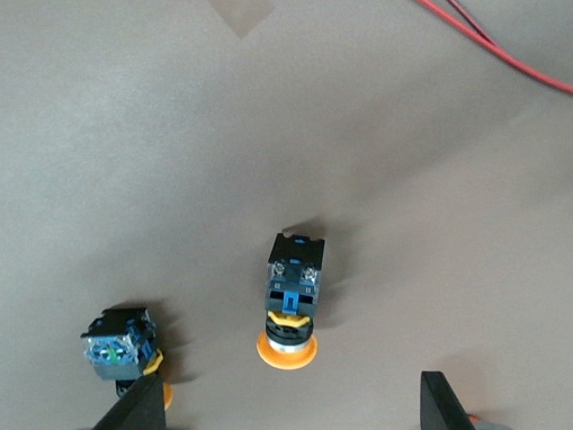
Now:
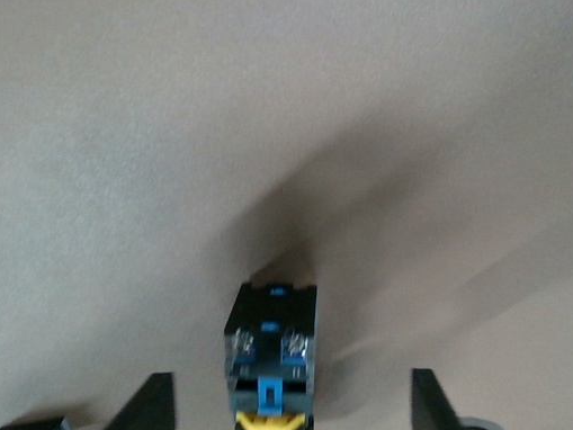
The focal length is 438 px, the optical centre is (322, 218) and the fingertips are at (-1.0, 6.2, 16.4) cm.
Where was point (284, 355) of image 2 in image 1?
[302, 279]
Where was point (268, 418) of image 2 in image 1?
[287, 316]
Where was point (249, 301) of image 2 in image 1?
[282, 244]
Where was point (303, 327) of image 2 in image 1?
[314, 264]
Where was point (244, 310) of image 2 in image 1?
[279, 250]
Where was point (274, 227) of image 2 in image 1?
[301, 201]
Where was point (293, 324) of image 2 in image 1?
[308, 262]
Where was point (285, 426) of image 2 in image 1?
[297, 321]
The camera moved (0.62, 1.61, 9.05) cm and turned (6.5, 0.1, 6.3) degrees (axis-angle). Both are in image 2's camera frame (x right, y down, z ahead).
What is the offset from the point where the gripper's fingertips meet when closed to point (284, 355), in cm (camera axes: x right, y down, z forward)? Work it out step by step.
Match in image 1: (302, 279)
Lens distortion: small
Without the rotation = (302, 279) rotated by (-6.5, -0.1, -6.3) degrees = (311, 333)
Parallax in x = 311 - 284 = 27 px
Pixels from centre = 311 - 322 = -11 px
Depth = (focal length * move right - pixels from centre * move ahead) / parallax = (438 * 0.62 - (-11) * 9.05) / 27 = (271.56 - (-99.55)) / 27 = 371.11 / 27 = 13.7 cm
Right of the camera = (x - centre x) * depth / focal length = (284 - 322) * 13.7 / 438 = -1.2 cm
Down from the camera = (y - centre y) * depth / focal length = (355 - 218) * 13.7 / 438 = 4.3 cm
From the fingertips = (right, down, depth) - fingertips = (-1.2, 4.3, 13.7) - (-1.0, 6.2, 16.4) = (-0.2, -1.9, -2.7) cm
Would the fingertips close on that exact spot? no
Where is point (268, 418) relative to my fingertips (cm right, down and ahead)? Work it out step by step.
Match in image 1: (287, 316)
Lens distortion: small
Without the rotation = (287, 316) rotated by (-6.5, -0.1, -6.3) degrees = (299, 373)
Parallax in y = 373 - 418 = -45 px
Pixels from centre = 373 - 218 = 155 px
Depth = (focal length * move down - pixels from centre * move ahead) / parallax = (438 * 1.61 - 155 * 9.05) / (-45) = (705.18 - 1402.75) / (-45) = -697.57 / (-45) = 15.5 cm
Right of the camera = (x - centre x) * depth / focal length = (268 - 322) * 15.5 / 438 = -1.9 cm
Down from the camera = (y - centre y) * depth / focal length = (418 - 218) * 15.5 / 438 = 7.1 cm
From the fingertips = (right, down, depth) - fingertips = (-1.9, 7.1, 15.5) - (-1.0, 6.2, 16.4) = (-0.9, 0.9, -0.9) cm
Would the fingertips close on that exact spot? yes
